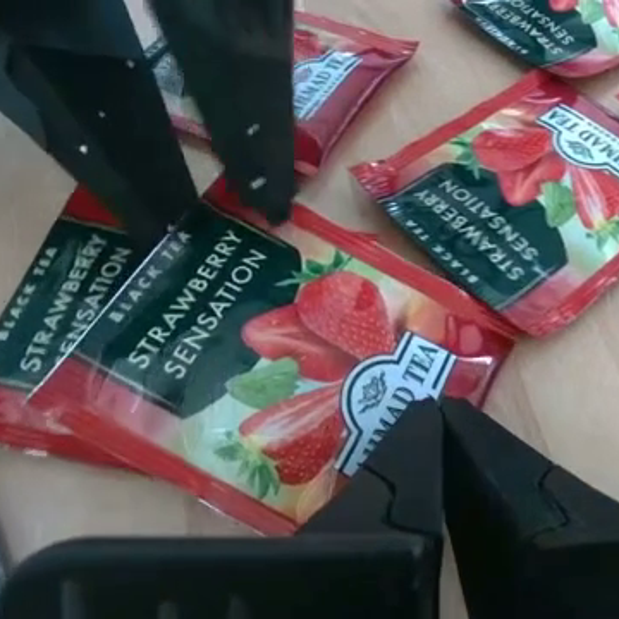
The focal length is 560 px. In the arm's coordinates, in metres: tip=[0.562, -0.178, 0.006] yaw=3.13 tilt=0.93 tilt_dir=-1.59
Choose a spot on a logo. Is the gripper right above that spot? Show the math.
Logo: at (403, 382)
Going straight down, the gripper lands at: (429, 429)
Error right in the picture ≈ -0.006 m
Error up in the picture ≈ 0.007 m
Picture right, in the arm's axes = (cos(yaw), sin(yaw)) = (cos(3.13), sin(3.13)) = (-1.000, 0.012)
Picture up, in the arm's axes = (-sin(yaw), cos(yaw)) = (-0.012, -1.000)
Move = error right * picture right + error up * picture up = -0.006 * (-1.000, 0.012) + 0.007 * (-0.012, -1.000) = (0.006, -0.007) m
Goal = tip + move = (0.562, -0.178) + (0.006, -0.007) = (0.568, -0.185) m
Distance to move = sqrt(0.006^2 + (-0.007)^2) = 0.009 m
Lined up (within 0.02 m)? 0.009 < 0.02, so yes
